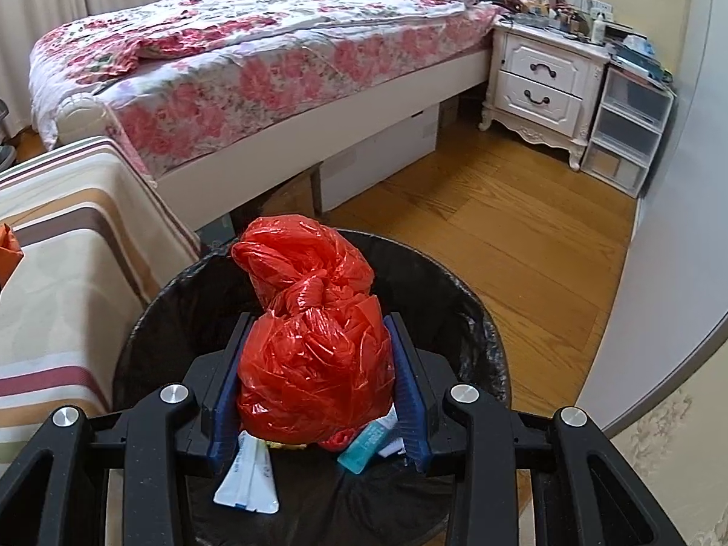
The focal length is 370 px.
From this photo, how wide is the knotted red plastic bag at pixel <315, 360>? Reply in plain English.
roughly 0.036 m
Which object lies further away from the lens, the knotted red plastic bag at pixel <315, 360> or the black plastic bag at pixel <338, 522>? Reply in plain English.
Looks like the black plastic bag.
